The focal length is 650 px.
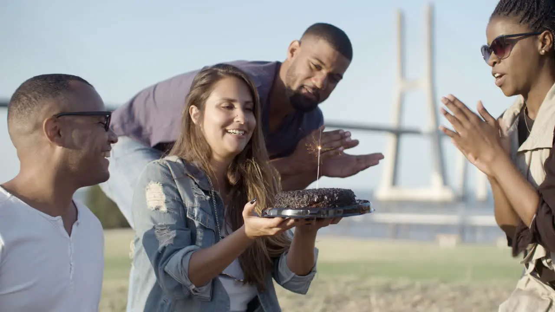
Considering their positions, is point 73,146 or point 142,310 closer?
point 73,146

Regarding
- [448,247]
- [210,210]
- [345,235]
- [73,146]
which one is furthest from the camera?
[345,235]

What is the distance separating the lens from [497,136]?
94.1 inches

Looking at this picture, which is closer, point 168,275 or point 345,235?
point 168,275

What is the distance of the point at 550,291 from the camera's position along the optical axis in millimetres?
2344

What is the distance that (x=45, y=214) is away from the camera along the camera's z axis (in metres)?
2.07

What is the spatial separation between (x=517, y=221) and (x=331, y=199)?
0.79 metres

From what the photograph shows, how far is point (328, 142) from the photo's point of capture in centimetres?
342

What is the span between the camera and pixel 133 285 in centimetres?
282

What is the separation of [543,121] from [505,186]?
33cm

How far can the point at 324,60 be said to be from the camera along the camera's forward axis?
3.79 meters

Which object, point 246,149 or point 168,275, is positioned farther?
point 246,149

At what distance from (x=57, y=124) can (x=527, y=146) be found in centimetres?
167

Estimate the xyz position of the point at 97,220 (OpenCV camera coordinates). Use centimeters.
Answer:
(-66, 24, 240)

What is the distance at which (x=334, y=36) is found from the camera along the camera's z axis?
3.81 meters

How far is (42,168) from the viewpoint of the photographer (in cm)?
213

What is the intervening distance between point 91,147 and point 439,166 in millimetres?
26808

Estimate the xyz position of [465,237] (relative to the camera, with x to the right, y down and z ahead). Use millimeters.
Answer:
(5436, 2351, 18922)

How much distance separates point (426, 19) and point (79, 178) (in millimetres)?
32822

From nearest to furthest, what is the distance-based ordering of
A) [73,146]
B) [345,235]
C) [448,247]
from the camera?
[73,146] < [448,247] < [345,235]

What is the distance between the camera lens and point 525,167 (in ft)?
8.02

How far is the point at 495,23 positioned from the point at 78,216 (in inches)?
67.2

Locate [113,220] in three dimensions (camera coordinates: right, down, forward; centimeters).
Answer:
(-372, 146, 1484)
